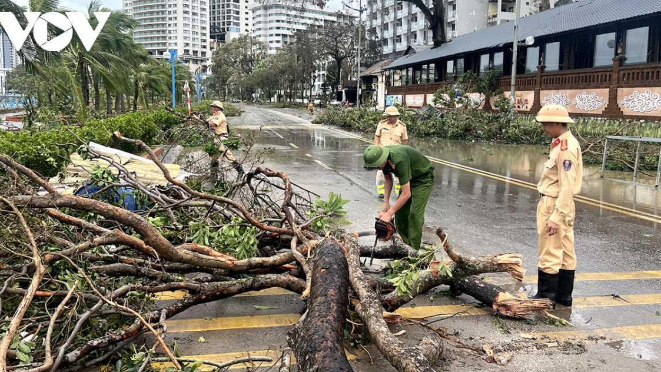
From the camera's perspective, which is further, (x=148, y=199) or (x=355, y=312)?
(x=148, y=199)

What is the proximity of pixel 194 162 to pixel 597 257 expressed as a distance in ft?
19.8

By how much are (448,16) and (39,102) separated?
63.6m

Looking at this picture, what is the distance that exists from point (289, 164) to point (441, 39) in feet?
93.8

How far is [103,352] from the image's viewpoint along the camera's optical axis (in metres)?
3.48

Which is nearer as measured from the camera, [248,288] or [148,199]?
[248,288]

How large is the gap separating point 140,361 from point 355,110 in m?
29.1

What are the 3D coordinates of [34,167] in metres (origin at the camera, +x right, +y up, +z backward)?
(-5.03, 0.32, -9.25)

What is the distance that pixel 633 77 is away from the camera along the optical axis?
62.1 ft

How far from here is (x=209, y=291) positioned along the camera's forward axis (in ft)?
13.5

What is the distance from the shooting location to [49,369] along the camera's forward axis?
3.13 meters

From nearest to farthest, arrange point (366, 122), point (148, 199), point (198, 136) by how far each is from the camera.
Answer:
1. point (148, 199)
2. point (198, 136)
3. point (366, 122)

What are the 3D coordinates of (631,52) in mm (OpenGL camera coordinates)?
(10875, 4835, -19943)

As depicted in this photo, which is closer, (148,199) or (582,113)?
(148,199)

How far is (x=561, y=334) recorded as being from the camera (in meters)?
4.17

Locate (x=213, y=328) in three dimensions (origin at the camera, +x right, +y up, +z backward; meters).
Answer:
(-0.89, -1.08, -4.15)

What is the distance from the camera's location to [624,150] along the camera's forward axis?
13614mm

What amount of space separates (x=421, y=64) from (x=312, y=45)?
36.7 m

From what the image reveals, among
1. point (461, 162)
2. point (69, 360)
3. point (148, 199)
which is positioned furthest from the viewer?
point (461, 162)

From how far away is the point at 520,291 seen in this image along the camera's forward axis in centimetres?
499

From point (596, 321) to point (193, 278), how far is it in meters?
3.37

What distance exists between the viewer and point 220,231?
499 centimetres

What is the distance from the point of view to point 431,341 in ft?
11.6
